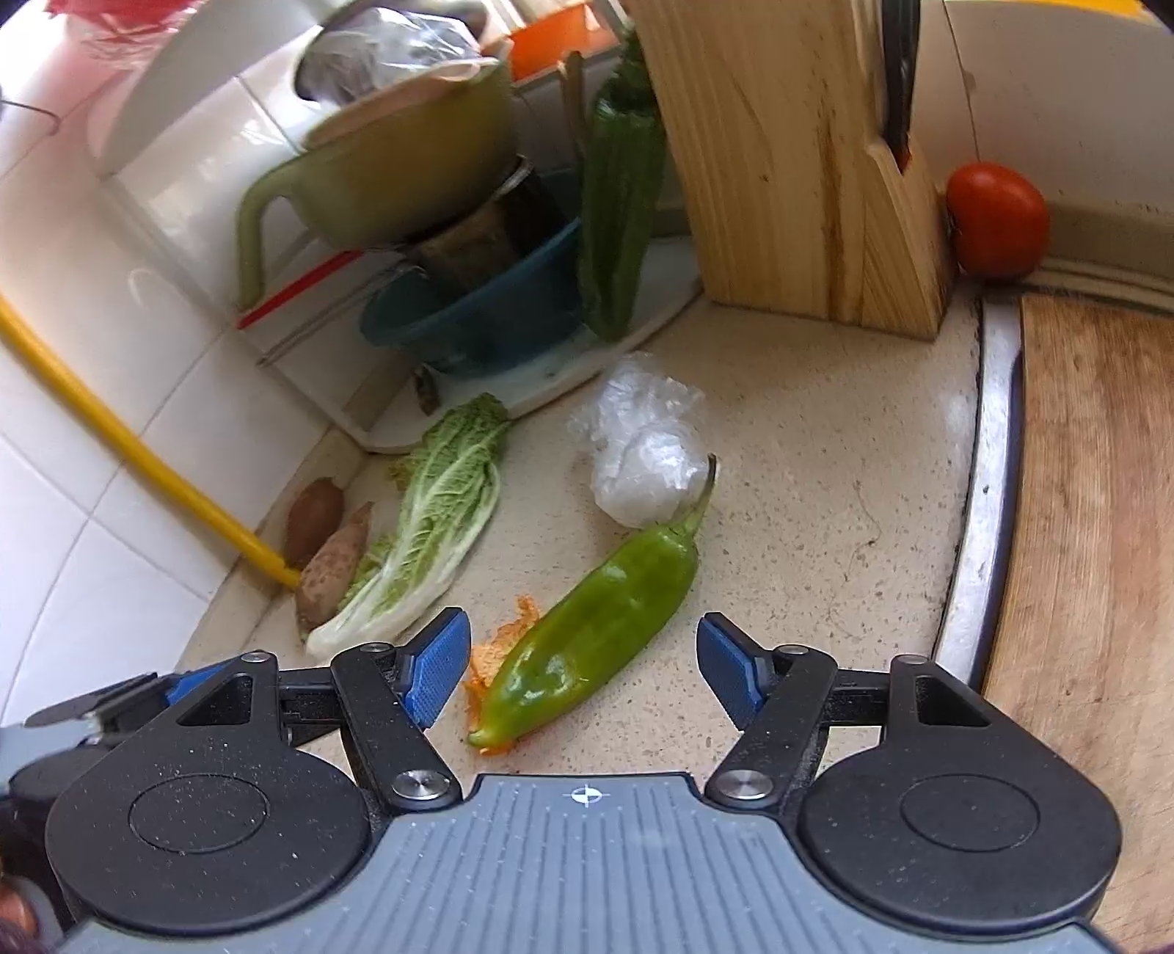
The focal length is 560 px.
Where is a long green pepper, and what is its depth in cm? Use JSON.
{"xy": [625, 601], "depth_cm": 21.9}
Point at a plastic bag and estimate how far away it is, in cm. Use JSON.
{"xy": [650, 461], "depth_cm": 22.7}
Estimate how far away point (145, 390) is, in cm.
30.5
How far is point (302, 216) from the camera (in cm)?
29.9
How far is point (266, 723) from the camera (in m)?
0.06
